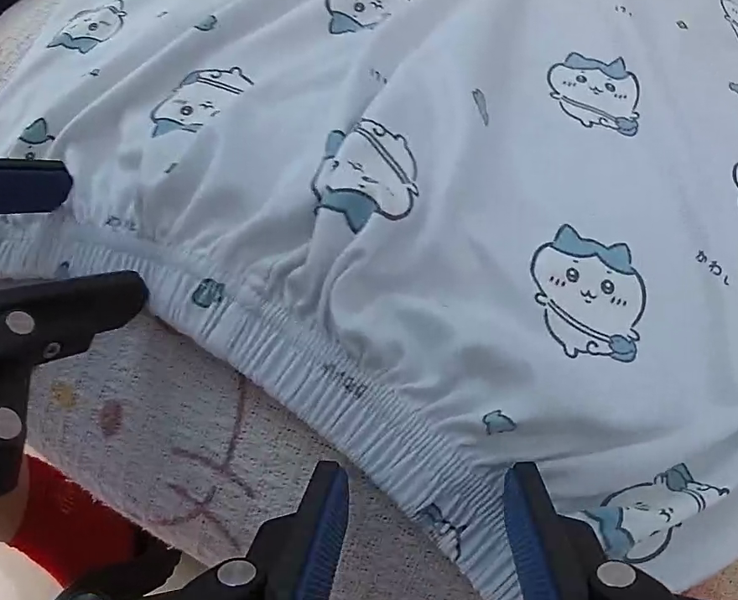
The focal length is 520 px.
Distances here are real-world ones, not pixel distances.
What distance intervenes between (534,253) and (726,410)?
2.42 inches

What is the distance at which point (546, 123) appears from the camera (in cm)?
13.3

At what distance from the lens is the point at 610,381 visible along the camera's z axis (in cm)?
10.5

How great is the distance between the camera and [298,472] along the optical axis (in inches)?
4.66

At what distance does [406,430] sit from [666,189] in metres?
0.096

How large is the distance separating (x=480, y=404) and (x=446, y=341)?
1.6 centimetres

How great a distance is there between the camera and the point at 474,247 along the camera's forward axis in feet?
0.393

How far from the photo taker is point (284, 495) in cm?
11.8

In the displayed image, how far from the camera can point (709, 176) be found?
0.126 meters

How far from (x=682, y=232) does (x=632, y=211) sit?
15mm

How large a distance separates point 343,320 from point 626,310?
0.067 meters

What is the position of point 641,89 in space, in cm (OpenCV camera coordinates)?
(8.3, -6.9, 13.7)

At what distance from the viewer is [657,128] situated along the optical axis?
13.1cm

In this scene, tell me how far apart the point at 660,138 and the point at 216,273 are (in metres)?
0.131

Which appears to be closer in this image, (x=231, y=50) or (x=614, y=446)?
(x=614, y=446)

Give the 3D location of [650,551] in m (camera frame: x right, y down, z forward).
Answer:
(0.064, 0.056, 0.095)

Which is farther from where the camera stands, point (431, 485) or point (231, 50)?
point (231, 50)

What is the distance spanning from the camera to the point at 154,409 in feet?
0.412

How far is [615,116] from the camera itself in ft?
0.440

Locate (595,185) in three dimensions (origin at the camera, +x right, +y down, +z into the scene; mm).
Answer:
(59, -32, 125)
